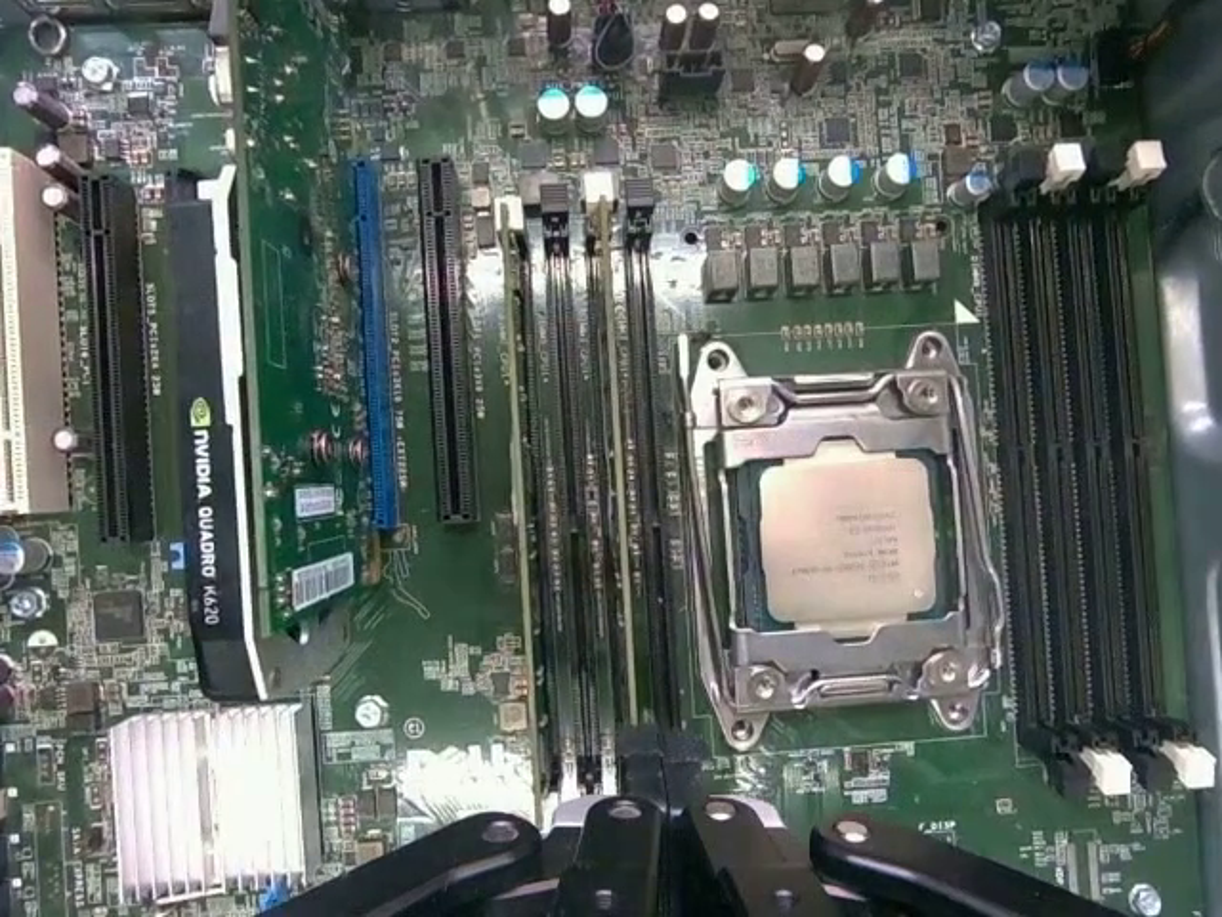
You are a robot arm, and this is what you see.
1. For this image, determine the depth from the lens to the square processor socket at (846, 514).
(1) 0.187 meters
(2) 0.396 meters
(1)
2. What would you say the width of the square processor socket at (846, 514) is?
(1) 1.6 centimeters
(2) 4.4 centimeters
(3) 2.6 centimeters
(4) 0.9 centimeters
(2)
